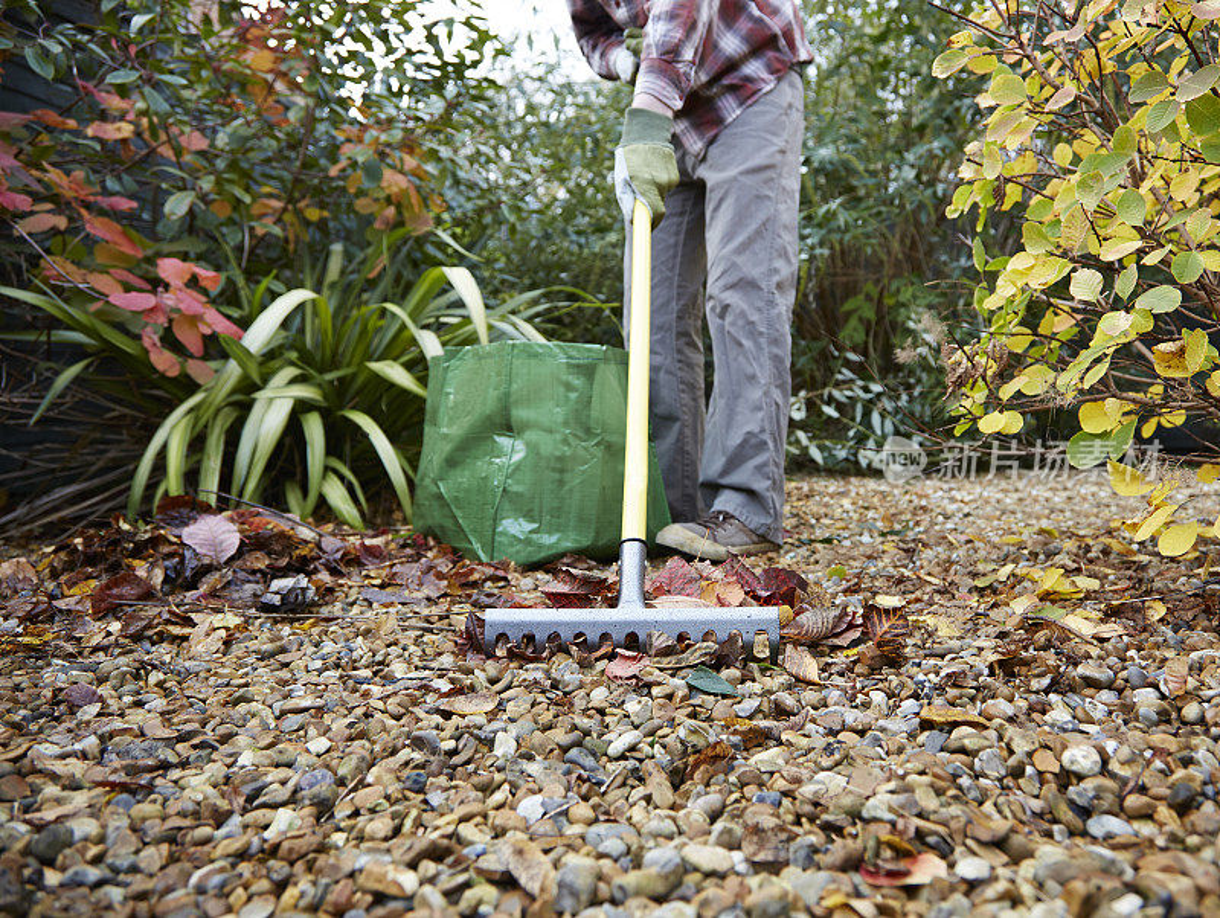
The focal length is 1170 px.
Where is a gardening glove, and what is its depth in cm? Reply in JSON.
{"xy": [645, 162], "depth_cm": 220.6}
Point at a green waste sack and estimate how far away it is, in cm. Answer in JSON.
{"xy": [526, 452], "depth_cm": 238.0}
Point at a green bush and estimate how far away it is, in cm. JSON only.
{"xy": [307, 388], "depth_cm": 283.2}
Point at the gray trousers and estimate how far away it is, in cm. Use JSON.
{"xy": [740, 305], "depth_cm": 237.9}
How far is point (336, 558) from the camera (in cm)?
226.8
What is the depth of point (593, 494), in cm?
238.3
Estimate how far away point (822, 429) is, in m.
4.050
